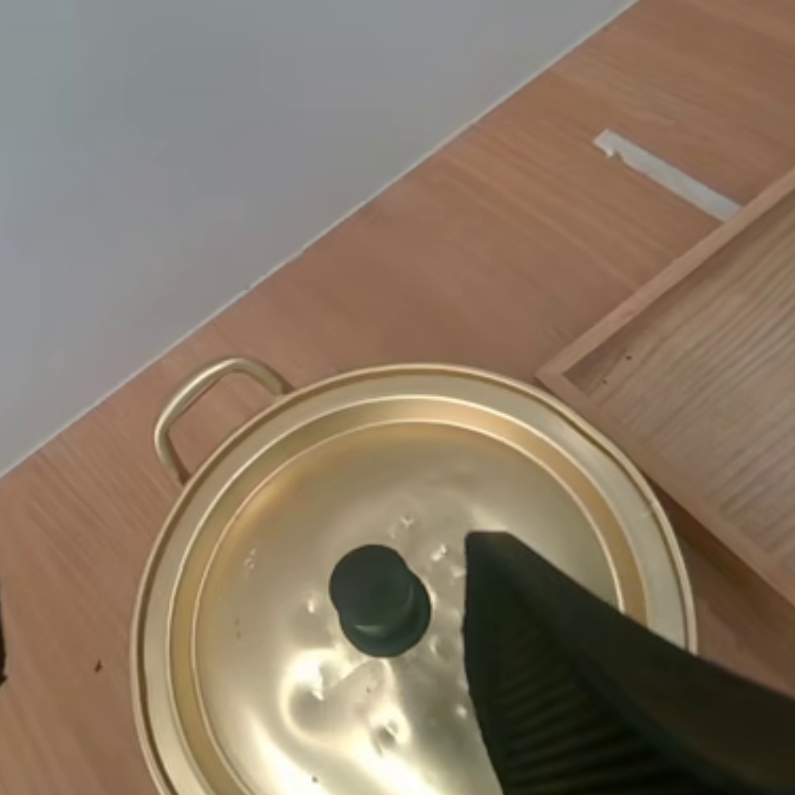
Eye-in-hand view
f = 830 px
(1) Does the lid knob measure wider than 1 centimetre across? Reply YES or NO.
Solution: YES
